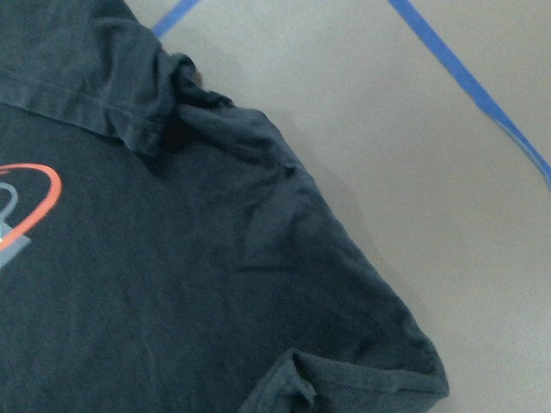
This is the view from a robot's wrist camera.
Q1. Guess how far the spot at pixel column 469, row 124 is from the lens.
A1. Around 25.9cm.

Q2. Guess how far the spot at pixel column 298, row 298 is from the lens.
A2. Around 25.7cm.

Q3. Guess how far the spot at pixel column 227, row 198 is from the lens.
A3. Around 26.8cm.

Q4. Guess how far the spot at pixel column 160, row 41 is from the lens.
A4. Around 29.7cm.

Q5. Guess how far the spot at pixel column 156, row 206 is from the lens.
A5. Around 27.4cm.

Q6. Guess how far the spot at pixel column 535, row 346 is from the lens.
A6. Around 25.2cm.

